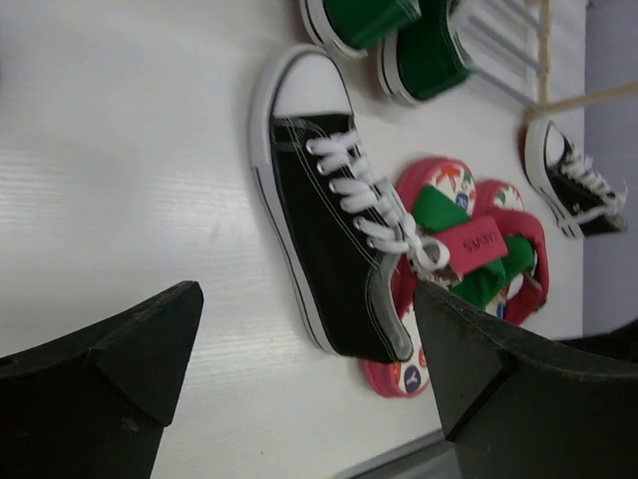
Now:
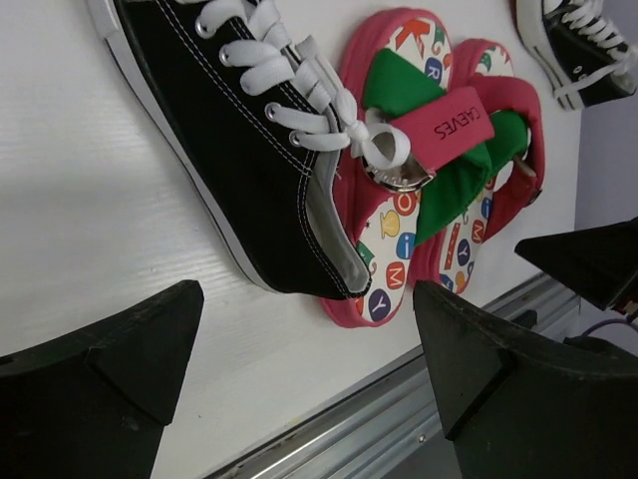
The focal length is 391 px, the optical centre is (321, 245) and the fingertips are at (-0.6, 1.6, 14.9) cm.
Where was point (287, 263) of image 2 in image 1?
[350, 331]
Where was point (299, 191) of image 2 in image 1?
[368, 277]
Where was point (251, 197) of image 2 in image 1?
[333, 279]
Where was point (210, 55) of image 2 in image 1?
[324, 185]
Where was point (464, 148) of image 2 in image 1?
[485, 260]
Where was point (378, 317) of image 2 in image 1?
[410, 390]
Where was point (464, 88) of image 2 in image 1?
[484, 216]
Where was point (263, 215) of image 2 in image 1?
[339, 292]
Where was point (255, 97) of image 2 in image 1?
[350, 214]
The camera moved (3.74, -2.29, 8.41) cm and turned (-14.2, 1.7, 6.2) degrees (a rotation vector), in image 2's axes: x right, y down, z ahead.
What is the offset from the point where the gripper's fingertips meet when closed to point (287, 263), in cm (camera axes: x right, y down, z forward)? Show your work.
Same point in image 1: (350, 331)
Lens distortion: small
With the camera's turn undone = (350, 331) rotated by (14.2, -1.7, -6.2) degrees = (342, 230)
Shift in x = 342 - 287 = 55 px
Pixels from centre = 342 - 321 = 21 px
Depth = (focal length * move right - pixels from centre * move ahead) / shift = (391 * 3.74 - 21 * 8.41) / 55 = (1462.34 - 176.61) / 55 = 1285.73 / 55 = 23.4 cm
Right of the camera = (x - centre x) * depth / focal length = (287 - 321) * 23.4 / 391 = -2.0 cm
Down from the camera = (y - centre y) * depth / focal length = (263 - 245) * 23.4 / 391 = 1.1 cm
From the fingertips = (right, down, depth) - fingertips = (-2.0, 1.1, 23.4) - (-0.6, 1.6, 14.9) = (-1.4, -0.5, 8.5) cm
Between the fingers? no
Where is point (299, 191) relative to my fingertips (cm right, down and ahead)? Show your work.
Same point in image 1: (368, 277)
Lens distortion: small
With the camera's turn undone = (368, 277) rotated by (14.2, -1.7, -6.2) degrees = (355, 175)
Shift in x = 355 - 299 = 56 px
Pixels from centre = 355 - 321 = 34 px
Depth = (focal length * move right - pixels from centre * move ahead) / shift = (391 * 3.74 - 34 * 8.41) / 56 = (1462.34 - 285.94) / 56 = 1176.4 / 56 = 21.0 cm
Right of the camera = (x - centre x) * depth / focal length = (299 - 321) * 21.0 / 391 = -1.2 cm
Down from the camera = (y - centre y) * depth / focal length = (191 - 245) * 21.0 / 391 = -2.9 cm
From the fingertips = (right, down, depth) - fingertips = (-1.2, -2.9, 21.0) - (-0.6, 1.6, 14.9) = (-0.6, -4.5, 6.1) cm
Between the fingers? no
